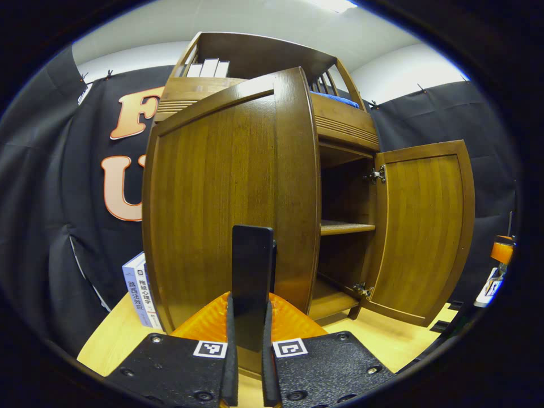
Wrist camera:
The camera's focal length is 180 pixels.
The range from the camera to pixel [280, 101] is 15 cm.
Between pixel [152, 199] and pixel [344, 117], the distance is 48 cm.
Out of pixel [145, 209] and pixel [344, 117], closest to the camera is pixel [145, 209].
The camera sees pixel [143, 320] at a depth of 34 cm.
Measured from the camera, pixel [152, 199] is 25 cm away.
